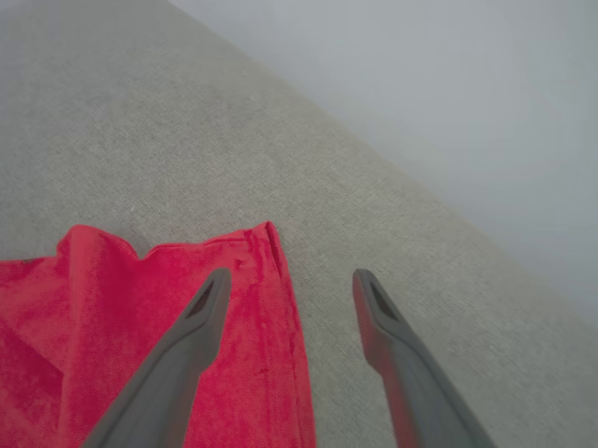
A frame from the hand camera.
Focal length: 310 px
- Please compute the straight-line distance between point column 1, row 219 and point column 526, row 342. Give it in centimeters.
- 40.1 cm
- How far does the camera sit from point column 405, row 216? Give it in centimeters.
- 27.3 cm
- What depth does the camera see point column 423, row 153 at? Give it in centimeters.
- 41.8 cm
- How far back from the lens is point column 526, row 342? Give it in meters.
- 0.230 m
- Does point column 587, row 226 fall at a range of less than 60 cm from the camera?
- Yes
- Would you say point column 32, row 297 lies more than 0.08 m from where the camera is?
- Yes
